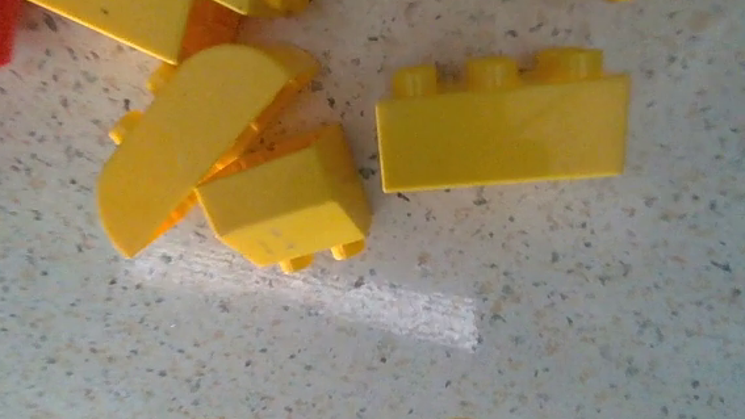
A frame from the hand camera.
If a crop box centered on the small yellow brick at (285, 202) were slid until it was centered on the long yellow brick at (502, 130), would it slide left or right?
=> right
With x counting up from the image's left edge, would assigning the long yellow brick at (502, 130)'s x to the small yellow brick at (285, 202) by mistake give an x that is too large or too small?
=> too large
